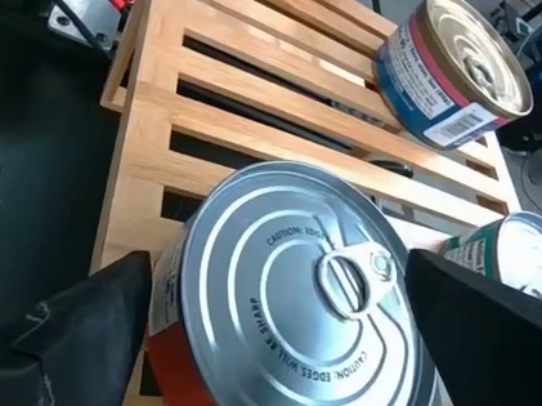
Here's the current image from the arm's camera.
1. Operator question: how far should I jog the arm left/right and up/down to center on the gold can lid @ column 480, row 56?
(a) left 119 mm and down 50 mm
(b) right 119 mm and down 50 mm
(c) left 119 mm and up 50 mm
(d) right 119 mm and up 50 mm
(d) right 119 mm and up 50 mm
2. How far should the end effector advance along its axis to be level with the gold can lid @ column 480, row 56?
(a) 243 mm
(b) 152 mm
(b) 152 mm
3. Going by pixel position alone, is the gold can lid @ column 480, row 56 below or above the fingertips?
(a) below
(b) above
(b) above
